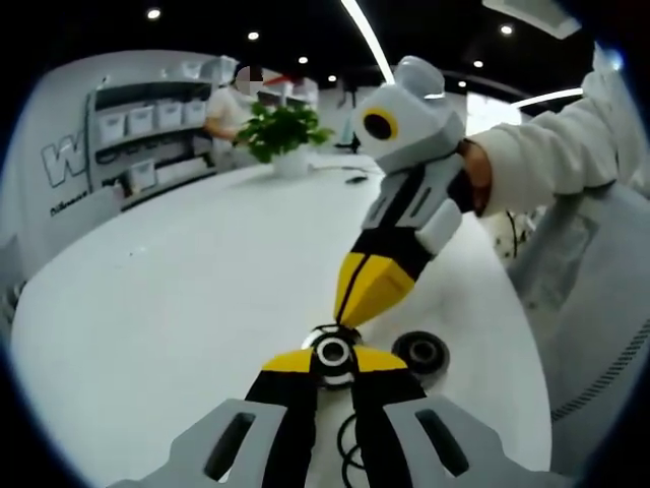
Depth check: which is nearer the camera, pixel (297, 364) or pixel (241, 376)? pixel (297, 364)
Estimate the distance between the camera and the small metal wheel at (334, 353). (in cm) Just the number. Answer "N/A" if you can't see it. 12.2
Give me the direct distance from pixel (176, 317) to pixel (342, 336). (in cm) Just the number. 16.3
